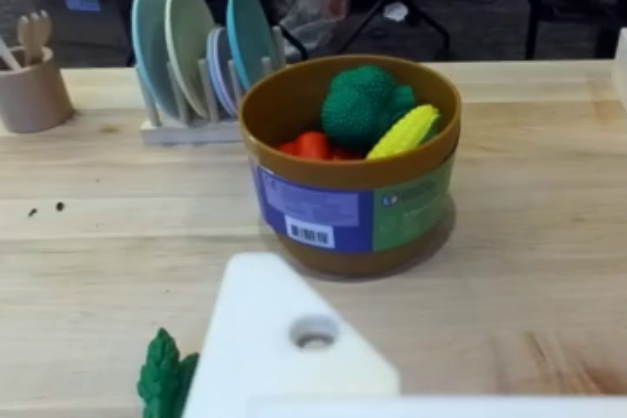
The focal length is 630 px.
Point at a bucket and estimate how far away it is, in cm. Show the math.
Location: (355, 212)
Opposite edges: (252, 165), (450, 165)
Span in pixels = 450 - 252 = 198 px
Actual span ~ 11.8 cm
Depth = focal length * actual span / span in pixels = 630 * 11.8 / 198 = 37.5 cm
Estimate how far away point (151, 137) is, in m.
0.539
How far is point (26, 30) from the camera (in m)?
0.520
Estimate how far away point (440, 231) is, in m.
0.445
